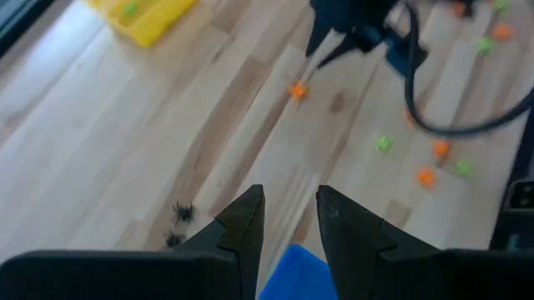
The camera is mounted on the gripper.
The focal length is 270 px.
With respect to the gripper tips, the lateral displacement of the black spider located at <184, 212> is 11.8 cm left.
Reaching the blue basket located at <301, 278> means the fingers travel 2.9 cm right, 19.9 cm down and 15.7 cm forward.
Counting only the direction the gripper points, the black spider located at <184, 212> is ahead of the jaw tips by 20.1 cm.
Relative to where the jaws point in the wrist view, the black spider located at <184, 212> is 13.5 cm down.
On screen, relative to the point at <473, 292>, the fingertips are higher.
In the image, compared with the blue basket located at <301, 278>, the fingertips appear higher.
